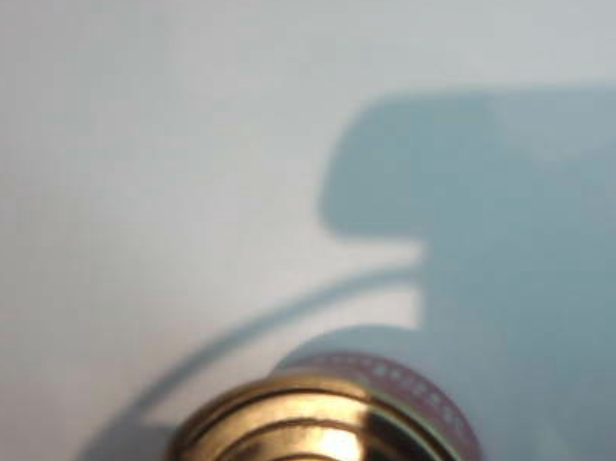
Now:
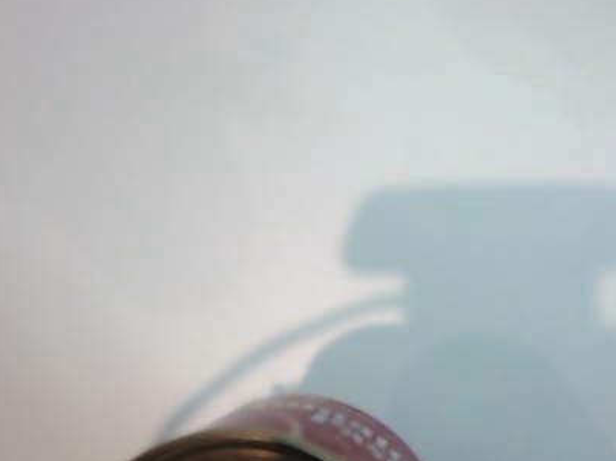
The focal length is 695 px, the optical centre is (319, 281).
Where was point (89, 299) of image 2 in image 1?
[70, 76]
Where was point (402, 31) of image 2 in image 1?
out of view
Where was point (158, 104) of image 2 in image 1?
out of view
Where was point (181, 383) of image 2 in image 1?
[210, 207]
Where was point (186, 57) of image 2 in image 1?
out of view
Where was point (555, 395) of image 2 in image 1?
out of view
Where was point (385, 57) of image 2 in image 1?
out of view
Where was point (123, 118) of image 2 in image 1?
out of view
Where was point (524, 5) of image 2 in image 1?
out of view
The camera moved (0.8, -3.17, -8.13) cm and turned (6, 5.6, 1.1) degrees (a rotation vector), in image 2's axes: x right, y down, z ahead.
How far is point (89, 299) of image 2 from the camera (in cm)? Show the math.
In image 1: (70, 76)
Lens distortion: small
With the camera's turn undone = (70, 76) rotated by (-6, -5.6, -1.1) degrees = (-6, 152)
Disparity in y = 152 - 299 = -147 px
Pixels from centre = 152 - 281 = -129 px
Depth = (focal length * move down - pixels from centre * move ahead) / disparity = (695 * (-3.17) - (-129) * (-8.13)) / (-147) = (-2203.15 - 1048.77) / (-147) = -3251.92 / (-147) = 22.1 cm
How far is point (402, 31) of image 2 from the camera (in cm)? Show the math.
In image 1: out of view, so can't triangulate
Estimated depth ≈ 21.8 cm
